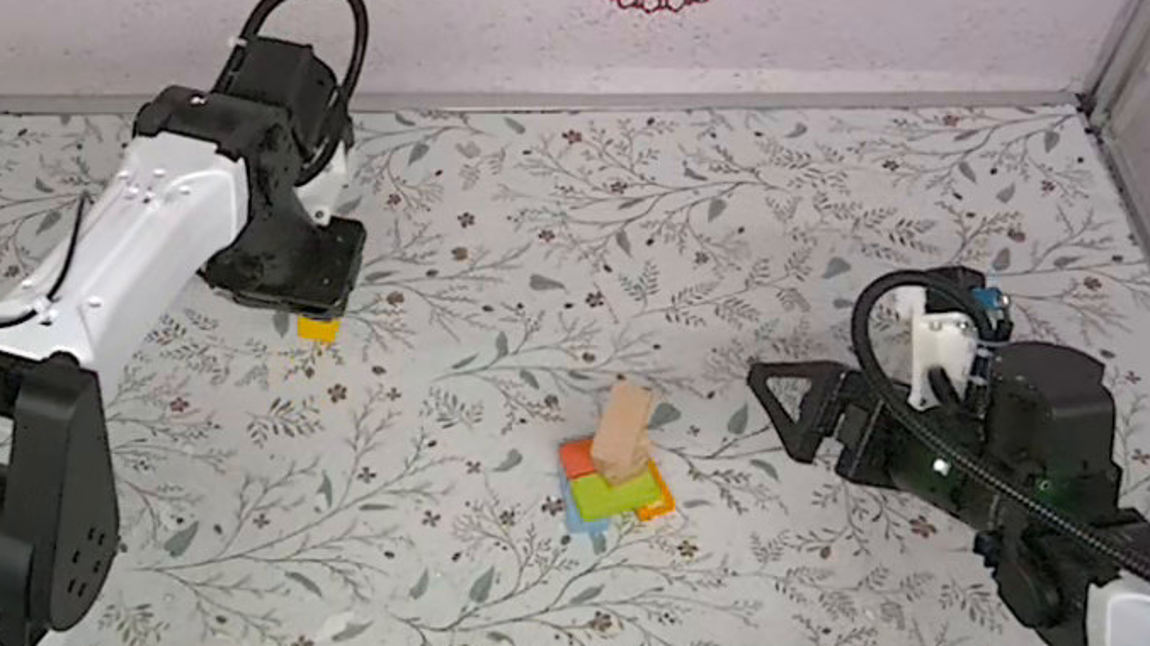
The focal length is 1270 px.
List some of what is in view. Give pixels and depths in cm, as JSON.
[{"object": "natural wood long block", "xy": [621, 441], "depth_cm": 89.0}, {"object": "green wood block", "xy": [597, 498], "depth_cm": 94.7}]
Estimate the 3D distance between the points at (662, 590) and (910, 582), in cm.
18.2
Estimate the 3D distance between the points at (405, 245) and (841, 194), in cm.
40.7
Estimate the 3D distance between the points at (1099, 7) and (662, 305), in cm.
52.4
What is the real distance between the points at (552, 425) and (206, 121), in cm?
43.8
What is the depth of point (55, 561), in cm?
53.7
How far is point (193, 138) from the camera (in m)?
0.681
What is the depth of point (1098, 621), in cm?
61.9
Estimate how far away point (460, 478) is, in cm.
98.6
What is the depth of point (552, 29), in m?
1.233
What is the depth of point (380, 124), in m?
1.235
